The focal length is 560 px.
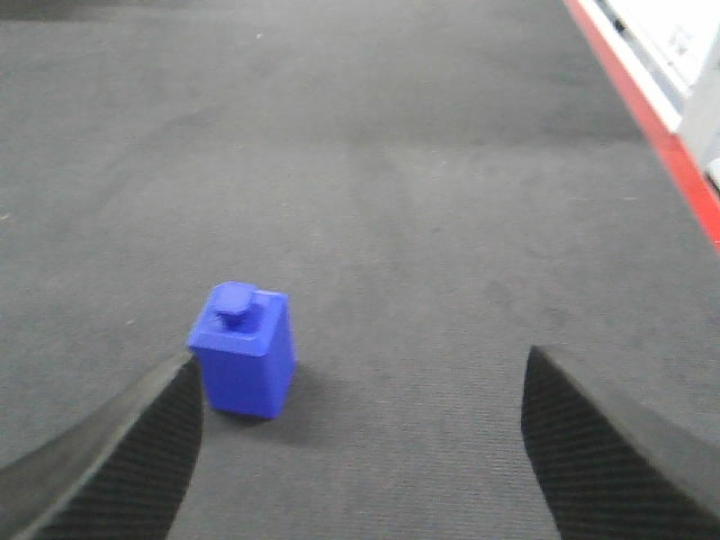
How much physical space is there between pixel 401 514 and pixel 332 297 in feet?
0.542

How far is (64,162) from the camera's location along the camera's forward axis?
0.544 meters

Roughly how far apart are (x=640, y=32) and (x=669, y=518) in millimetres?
796

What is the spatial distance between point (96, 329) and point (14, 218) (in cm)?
16.2

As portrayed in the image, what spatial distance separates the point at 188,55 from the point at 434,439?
59.0cm

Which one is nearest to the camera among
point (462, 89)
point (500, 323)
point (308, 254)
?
point (500, 323)

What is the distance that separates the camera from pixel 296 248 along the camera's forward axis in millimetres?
463

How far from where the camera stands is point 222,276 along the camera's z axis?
1.436 feet

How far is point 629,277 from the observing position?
1.453 ft

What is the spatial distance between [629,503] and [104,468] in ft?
0.249

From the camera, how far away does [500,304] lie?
420mm

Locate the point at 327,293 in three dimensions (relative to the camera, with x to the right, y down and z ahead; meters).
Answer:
(-0.025, 0.032, 0.427)

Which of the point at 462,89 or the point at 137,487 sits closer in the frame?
the point at 137,487

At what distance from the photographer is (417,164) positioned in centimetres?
55.3

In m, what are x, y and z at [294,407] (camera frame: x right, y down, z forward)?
(-0.042, 0.099, 0.354)

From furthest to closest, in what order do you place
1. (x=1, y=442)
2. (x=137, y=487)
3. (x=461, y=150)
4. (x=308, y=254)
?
1. (x=461, y=150)
2. (x=308, y=254)
3. (x=1, y=442)
4. (x=137, y=487)

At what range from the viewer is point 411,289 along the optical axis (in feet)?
1.413

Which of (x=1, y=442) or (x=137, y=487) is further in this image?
(x=1, y=442)

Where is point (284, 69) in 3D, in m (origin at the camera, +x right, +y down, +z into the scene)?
(-0.095, -0.229, 0.697)

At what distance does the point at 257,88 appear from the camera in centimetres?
66.1

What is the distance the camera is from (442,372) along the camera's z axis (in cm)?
37.6

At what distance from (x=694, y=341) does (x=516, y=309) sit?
123 mm
